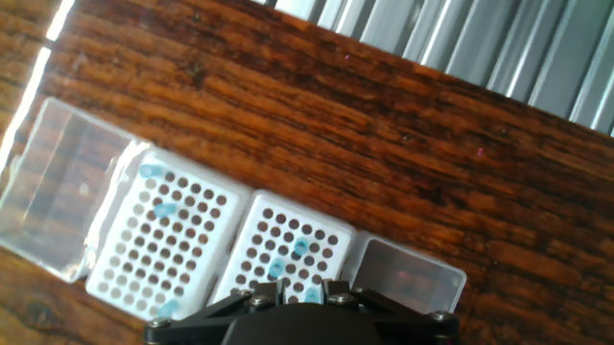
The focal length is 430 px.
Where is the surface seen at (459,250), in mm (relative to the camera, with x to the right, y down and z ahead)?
(131, 72, 381)

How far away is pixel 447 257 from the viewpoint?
38.1cm

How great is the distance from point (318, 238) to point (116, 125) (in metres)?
0.205

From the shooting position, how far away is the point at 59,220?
37.7 centimetres

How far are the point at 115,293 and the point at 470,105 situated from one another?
326 mm

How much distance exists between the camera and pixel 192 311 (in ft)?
1.070

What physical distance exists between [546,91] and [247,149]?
0.268m

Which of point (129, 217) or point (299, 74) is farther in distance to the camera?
point (299, 74)

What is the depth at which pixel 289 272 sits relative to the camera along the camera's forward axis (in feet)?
1.062

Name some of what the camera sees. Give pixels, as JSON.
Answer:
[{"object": "clear lid", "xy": [53, 200]}]

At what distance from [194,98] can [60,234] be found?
16.5cm

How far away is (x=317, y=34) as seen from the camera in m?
0.379

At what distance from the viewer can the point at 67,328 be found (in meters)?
0.382

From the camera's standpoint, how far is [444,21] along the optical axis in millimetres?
381

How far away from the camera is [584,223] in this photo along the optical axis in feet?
1.251

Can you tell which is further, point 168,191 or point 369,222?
point 369,222

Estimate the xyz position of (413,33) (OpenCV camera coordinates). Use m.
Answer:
(0.090, -0.119, 0.381)
